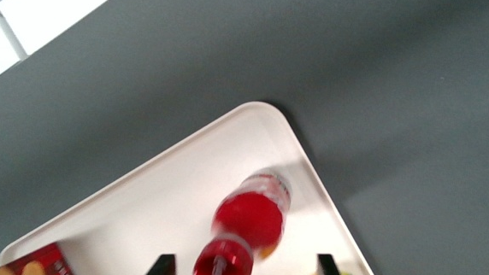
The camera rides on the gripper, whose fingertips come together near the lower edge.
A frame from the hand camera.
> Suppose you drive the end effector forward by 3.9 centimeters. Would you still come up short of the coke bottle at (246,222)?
Yes.
